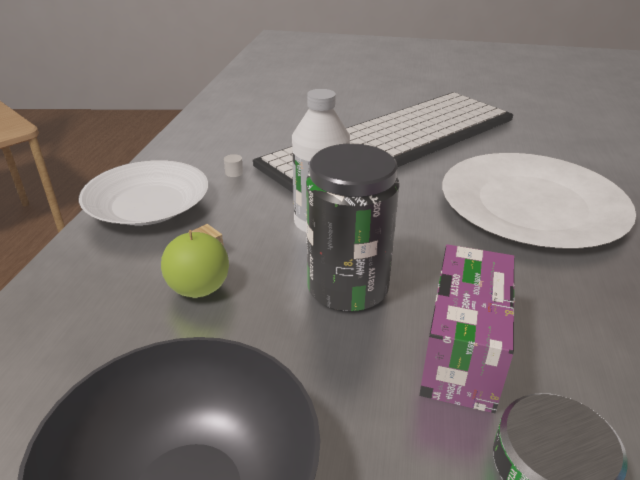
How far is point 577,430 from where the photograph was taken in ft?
1.287

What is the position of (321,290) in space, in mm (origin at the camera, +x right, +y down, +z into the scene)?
(1, 49, 534)

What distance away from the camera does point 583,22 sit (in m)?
2.884

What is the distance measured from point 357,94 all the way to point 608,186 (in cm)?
47.8

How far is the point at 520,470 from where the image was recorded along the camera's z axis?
37.1 centimetres

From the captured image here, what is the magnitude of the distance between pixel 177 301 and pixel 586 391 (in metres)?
0.385

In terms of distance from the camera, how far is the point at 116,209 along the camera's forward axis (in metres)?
0.687

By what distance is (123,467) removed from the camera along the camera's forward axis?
398 mm

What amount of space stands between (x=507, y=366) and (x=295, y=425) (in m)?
0.164

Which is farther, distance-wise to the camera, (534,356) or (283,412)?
(534,356)

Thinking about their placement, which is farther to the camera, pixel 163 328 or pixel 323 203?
pixel 163 328

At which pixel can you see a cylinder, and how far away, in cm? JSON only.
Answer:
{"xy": [233, 165], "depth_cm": 75.5}

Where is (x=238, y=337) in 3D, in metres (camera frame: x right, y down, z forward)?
(-0.076, 0.091, 0.514)

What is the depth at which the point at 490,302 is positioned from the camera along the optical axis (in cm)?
44.6

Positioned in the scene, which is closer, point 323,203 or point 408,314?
point 323,203

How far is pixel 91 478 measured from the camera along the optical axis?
1.252 feet

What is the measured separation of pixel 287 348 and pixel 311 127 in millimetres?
236

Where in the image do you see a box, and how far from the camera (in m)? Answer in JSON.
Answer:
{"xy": [471, 329], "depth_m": 0.421}

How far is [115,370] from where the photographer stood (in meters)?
0.411
